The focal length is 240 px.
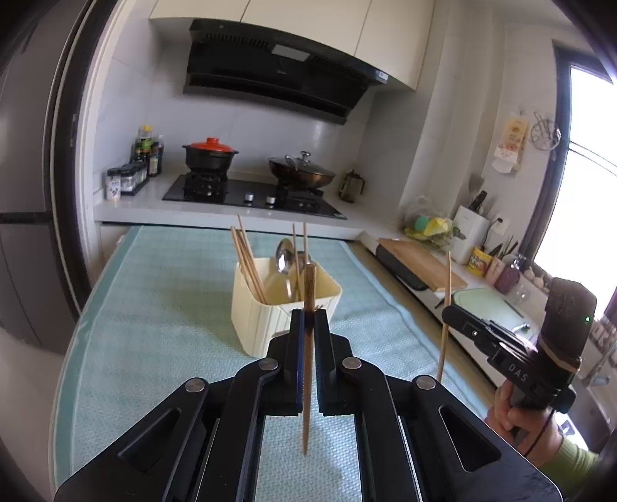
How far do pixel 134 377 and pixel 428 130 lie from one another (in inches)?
51.41

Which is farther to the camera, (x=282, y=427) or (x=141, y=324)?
(x=141, y=324)

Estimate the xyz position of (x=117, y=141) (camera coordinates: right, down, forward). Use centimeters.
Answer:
(-72.6, -43.9, 61.7)

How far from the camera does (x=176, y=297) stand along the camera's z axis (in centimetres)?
44.0

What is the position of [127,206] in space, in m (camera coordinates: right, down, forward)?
(-0.587, -0.163, 0.609)

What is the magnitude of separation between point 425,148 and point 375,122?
417 mm

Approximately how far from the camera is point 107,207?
1.857 feet

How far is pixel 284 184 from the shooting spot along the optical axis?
1060mm

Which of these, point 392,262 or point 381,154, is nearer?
point 392,262

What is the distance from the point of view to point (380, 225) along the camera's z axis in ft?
3.603

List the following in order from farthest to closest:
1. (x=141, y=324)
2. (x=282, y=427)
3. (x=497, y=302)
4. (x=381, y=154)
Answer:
(x=381, y=154)
(x=497, y=302)
(x=141, y=324)
(x=282, y=427)

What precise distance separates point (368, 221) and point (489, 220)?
624 mm

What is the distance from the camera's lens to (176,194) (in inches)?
30.41

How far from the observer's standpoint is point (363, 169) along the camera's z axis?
1.324 metres

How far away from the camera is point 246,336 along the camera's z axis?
1.201ft

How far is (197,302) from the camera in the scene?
44.8cm

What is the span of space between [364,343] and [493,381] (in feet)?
1.206

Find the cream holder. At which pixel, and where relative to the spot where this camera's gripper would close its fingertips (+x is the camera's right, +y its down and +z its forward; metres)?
(265, 320), offset (-0.058, 0.059, 0.202)
